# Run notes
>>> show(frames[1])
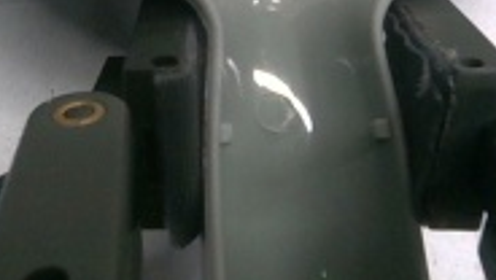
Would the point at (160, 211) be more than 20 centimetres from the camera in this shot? No.
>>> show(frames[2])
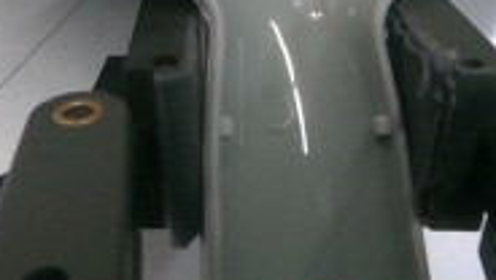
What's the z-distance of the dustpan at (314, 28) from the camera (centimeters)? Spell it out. Ten centimetres.
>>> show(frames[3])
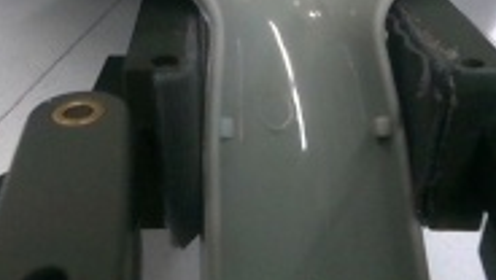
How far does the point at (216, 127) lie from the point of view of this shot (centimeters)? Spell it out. Nine centimetres.
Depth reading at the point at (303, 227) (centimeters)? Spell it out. Nine centimetres.
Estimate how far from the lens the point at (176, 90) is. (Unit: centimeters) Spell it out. Eight centimetres.
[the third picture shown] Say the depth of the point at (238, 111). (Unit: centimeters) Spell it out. Nine centimetres.
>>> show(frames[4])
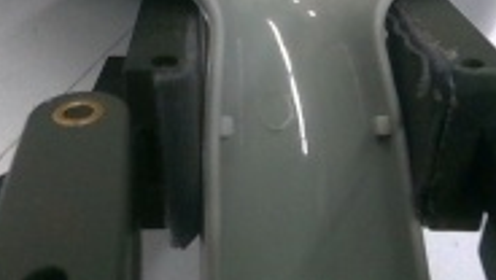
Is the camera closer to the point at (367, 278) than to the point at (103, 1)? Yes.
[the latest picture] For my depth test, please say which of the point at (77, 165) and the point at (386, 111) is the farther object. The point at (386, 111).
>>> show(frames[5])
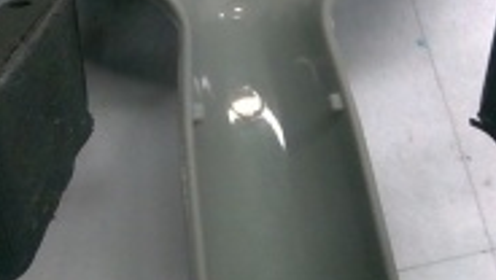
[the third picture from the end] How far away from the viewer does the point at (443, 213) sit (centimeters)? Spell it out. Nine centimetres.
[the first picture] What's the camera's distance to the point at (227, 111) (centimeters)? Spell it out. Nine centimetres.
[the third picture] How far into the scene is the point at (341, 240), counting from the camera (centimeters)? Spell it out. Nine centimetres.
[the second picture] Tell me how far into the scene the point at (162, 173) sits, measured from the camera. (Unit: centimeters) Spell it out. Eight centimetres.
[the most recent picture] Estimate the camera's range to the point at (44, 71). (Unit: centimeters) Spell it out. Eight centimetres.
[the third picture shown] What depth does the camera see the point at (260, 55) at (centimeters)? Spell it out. Nine centimetres.
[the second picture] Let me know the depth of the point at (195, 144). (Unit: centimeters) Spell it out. Eight centimetres.
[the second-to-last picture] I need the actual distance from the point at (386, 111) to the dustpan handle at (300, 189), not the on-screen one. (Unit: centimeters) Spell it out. Two centimetres.
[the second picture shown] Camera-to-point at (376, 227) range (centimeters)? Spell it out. Nine centimetres.
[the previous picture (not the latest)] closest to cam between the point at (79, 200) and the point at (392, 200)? The point at (79, 200).
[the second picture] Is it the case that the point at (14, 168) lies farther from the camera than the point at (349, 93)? No.
